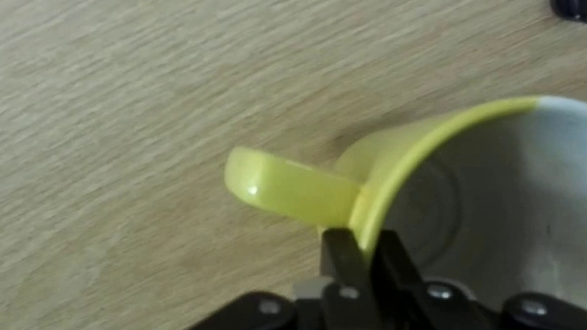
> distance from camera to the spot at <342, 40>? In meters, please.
0.249 meters.
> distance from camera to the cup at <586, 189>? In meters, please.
0.194 meters.
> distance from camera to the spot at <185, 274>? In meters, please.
0.252 meters.
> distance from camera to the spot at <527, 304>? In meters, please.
0.122 meters.
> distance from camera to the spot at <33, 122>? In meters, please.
0.235 meters.
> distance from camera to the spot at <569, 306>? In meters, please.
0.123 meters.
